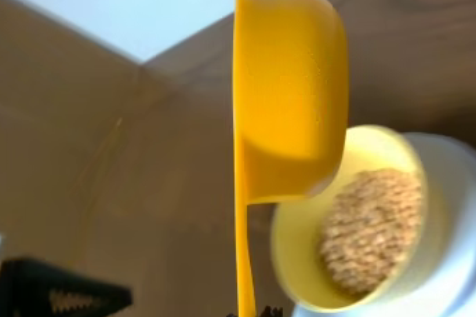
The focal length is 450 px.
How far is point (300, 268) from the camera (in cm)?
31.7
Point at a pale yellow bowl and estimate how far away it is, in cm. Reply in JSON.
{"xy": [377, 146], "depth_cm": 28.5}
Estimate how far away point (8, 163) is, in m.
0.88
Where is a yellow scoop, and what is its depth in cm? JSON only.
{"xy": [289, 54], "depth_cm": 11.6}
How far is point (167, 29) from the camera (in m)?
0.84
